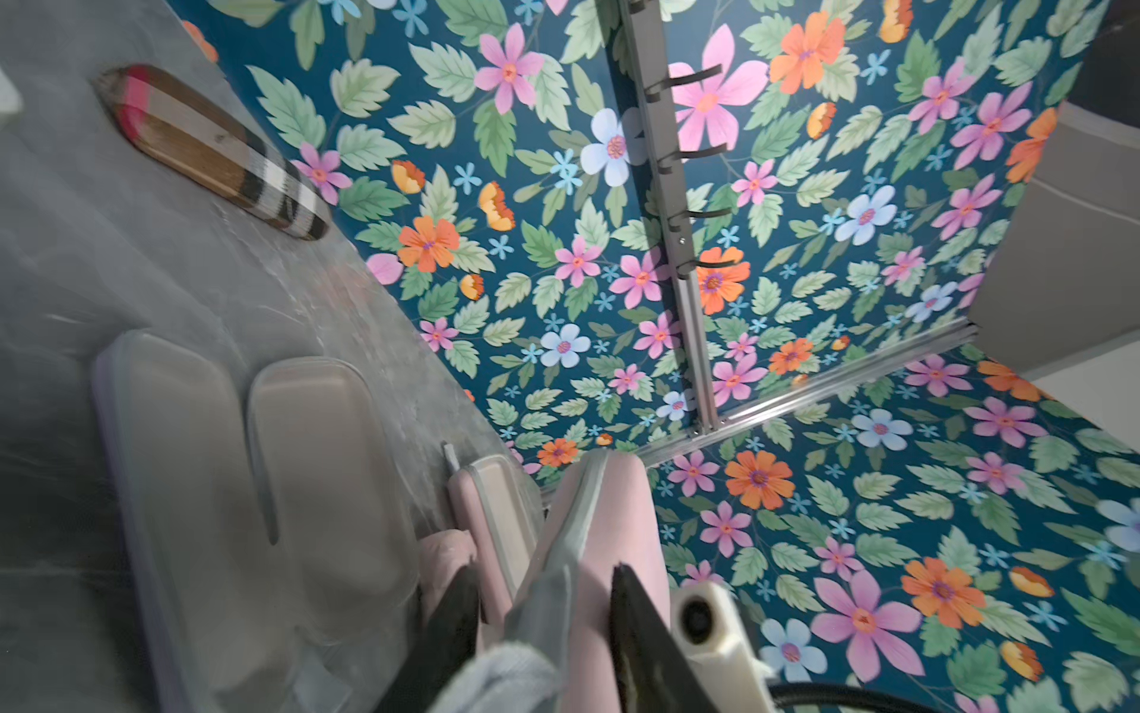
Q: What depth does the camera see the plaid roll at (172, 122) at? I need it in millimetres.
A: Looks like 254 millimetres.
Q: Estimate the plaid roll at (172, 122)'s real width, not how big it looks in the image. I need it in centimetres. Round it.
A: About 5 centimetres, judging by the image.
